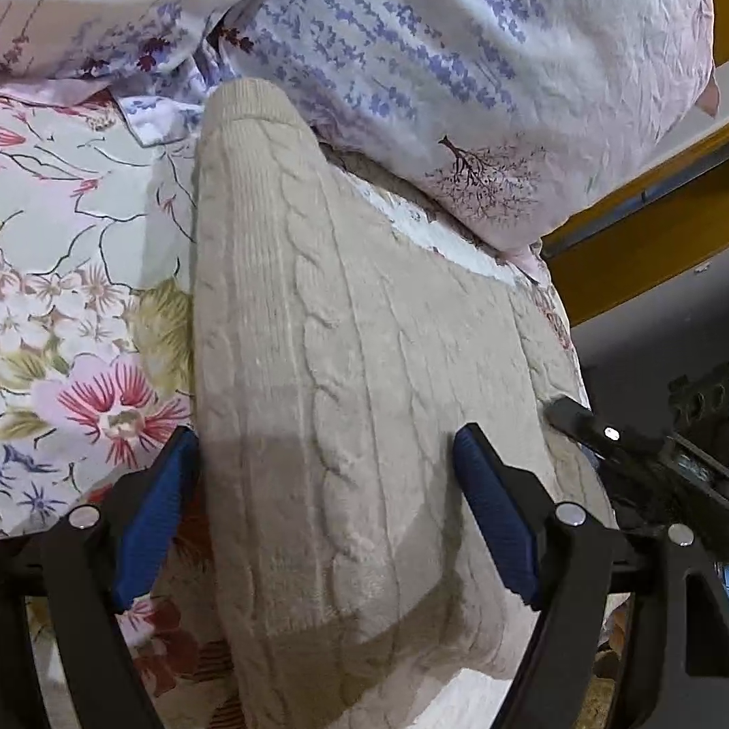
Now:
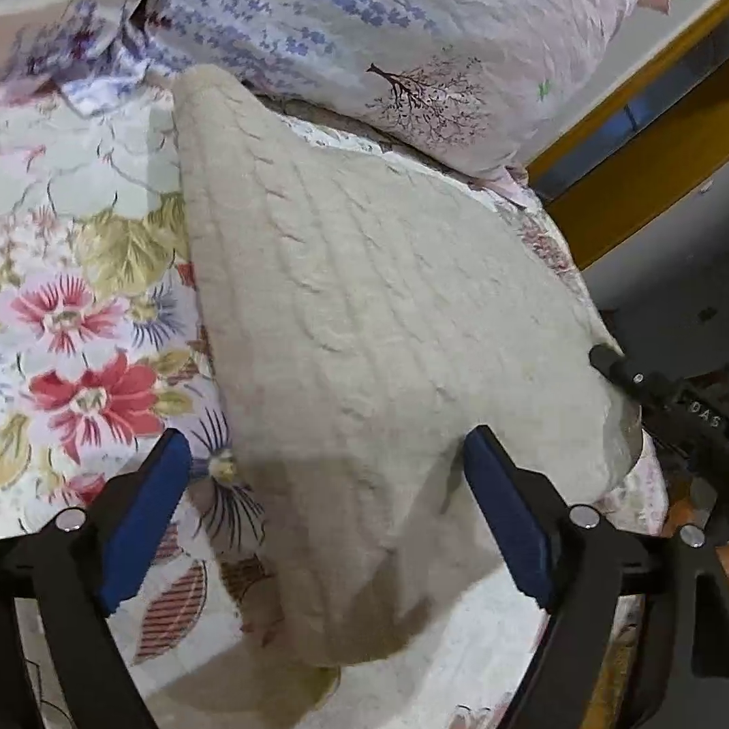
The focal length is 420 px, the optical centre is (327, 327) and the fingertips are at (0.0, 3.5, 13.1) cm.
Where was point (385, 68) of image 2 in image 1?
[456, 142]
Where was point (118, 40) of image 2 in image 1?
[192, 56]
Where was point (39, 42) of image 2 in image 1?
[104, 42]
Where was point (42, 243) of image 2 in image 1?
[94, 318]
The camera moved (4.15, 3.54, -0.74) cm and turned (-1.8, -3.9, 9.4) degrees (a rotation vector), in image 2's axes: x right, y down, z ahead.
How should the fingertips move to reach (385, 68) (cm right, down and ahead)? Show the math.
Same point in image 1: (456, 142)
Lens distortion: noticeable, but triangulation still works here
Without the rotation = (456, 142) rotated by (1.8, 3.9, -9.4) degrees = (456, 100)
Shift in x = 456 - 385 = 71 px
Pixels from centre = 456 - 327 = 129 px
Depth = (focal length * move right - pixels from centre * move ahead) / shift = (420 * 4.15 - 129 * (-0.74)) / 71 = (1743 - (-95.46)) / 71 = 1838.46 / 71 = 25.9 cm
Right of the camera ~ 4.2 cm
Down from the camera ~ -18.6 cm
From the fingertips = (right, down, depth) - fingertips = (4.2, -18.6, 25.9) - (0.0, 3.5, 13.1) = (4.2, -22.1, 12.8) cm
Is that point where the fingertips would close? no
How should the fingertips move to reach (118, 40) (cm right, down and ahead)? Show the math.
Same point in image 1: (192, 56)
Lens distortion: too large to triangulate
Depth by eye ~ 17.1 cm
Right of the camera ~ -11.6 cm
Down from the camera ~ -15.9 cm
From the fingertips = (right, down, depth) - fingertips = (-11.6, -15.9, 17.1) - (0.0, 3.5, 13.1) = (-11.6, -19.4, 4.0) cm
Is that point where the fingertips would close? no
